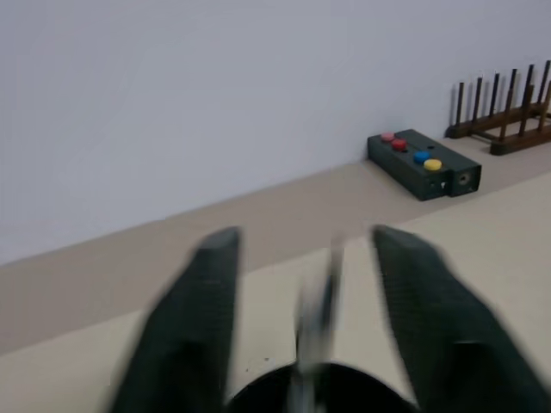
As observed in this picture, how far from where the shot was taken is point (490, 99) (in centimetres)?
61.4

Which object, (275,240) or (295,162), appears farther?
(295,162)

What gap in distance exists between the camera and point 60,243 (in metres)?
0.477

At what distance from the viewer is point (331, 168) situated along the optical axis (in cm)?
58.1

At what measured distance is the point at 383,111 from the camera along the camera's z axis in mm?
564

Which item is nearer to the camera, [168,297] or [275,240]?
[168,297]

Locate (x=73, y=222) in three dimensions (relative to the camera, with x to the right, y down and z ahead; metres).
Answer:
(-0.281, 0.021, 0.472)

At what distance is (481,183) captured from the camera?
18.42 inches

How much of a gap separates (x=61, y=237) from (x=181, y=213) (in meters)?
0.166

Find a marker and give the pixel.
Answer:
(318,313)

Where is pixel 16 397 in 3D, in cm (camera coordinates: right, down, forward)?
(-21.2, 15.7, 27.7)

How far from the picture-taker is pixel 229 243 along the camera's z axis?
0.290ft

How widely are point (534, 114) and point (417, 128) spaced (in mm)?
223

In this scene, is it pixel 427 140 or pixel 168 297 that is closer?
pixel 168 297

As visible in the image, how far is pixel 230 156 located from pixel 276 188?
92 mm

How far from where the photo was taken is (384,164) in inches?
21.25

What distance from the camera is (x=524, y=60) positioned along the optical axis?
60.3cm

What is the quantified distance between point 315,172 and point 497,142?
28.9cm
